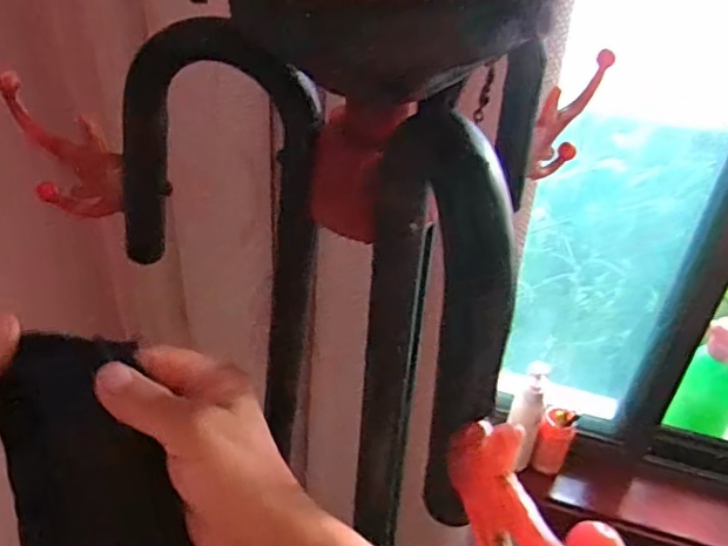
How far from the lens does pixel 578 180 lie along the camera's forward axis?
1.361 meters

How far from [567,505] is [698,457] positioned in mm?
213

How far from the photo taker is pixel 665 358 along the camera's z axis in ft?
3.203

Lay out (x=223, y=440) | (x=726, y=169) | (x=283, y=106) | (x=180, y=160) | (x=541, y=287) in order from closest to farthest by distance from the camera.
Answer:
(x=283, y=106), (x=223, y=440), (x=180, y=160), (x=726, y=169), (x=541, y=287)

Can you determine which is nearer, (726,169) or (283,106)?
(283,106)

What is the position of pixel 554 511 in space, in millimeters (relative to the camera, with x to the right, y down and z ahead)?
(297, 373, 1072)

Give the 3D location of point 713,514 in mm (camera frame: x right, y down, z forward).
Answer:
(540, 375, 1074)

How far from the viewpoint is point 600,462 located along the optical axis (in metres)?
1.110

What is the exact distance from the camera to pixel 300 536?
0.947 feet

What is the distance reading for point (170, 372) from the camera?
1.021ft

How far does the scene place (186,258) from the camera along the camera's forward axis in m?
0.742

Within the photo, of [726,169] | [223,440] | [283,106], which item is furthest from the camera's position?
[726,169]

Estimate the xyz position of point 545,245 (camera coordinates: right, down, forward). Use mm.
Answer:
(420, -63, 1590)

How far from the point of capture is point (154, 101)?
27.6 cm

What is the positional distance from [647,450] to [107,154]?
3.360 feet

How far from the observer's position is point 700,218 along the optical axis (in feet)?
2.835

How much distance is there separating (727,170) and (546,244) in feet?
2.461

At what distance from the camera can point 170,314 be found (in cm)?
75.1

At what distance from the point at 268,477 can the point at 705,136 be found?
116.5 cm

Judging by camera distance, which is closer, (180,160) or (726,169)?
(180,160)

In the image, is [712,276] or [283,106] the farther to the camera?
[712,276]

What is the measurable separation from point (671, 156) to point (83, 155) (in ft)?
3.818

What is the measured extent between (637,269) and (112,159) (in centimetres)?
122.8
